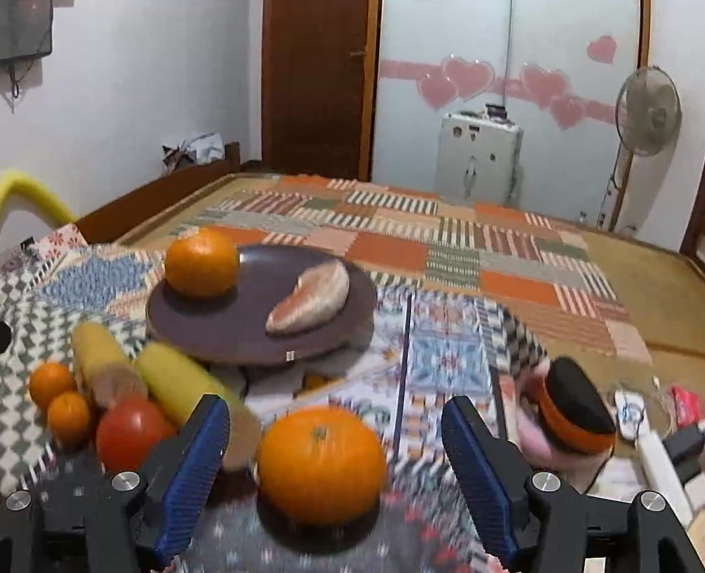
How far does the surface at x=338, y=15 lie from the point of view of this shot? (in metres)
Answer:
2.284 m
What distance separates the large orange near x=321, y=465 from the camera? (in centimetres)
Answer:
16.0 cm
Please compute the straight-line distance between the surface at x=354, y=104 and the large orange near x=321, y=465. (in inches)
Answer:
109.2 in
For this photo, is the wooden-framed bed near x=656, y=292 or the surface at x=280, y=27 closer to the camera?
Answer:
the wooden-framed bed near x=656, y=292
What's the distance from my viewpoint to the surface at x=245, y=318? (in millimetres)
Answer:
317 mm
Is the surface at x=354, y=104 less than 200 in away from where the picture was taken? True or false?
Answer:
true
